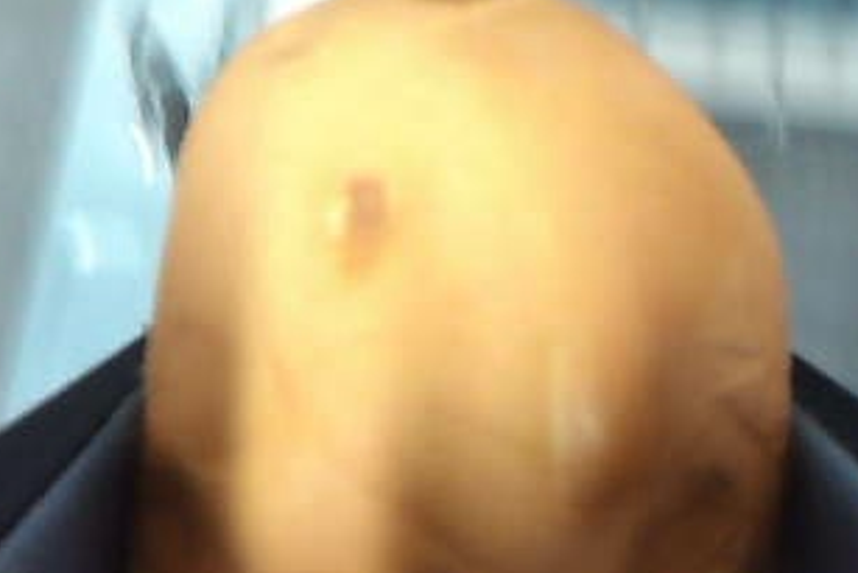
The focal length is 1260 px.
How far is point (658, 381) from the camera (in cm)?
9.2
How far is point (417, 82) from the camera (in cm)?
9.6
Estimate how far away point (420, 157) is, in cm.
9.3
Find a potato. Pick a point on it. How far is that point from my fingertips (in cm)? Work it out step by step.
Where the fingertips would meet: pixel (468, 362), depth ≈ 13.4 cm
Potato: pixel (468, 403), depth ≈ 8.7 cm
Ahead = object depth − fingertip depth = 8.7 − 13.4 = -4.7 cm
Right of the fingertips ≈ 0.0 cm
Down from the fingertips ≈ -0.6 cm
Straight-line distance = √(ahead² + right² + down²) = √((-4.7)² + 0.0² + (-0.6)²) = 4.7 cm
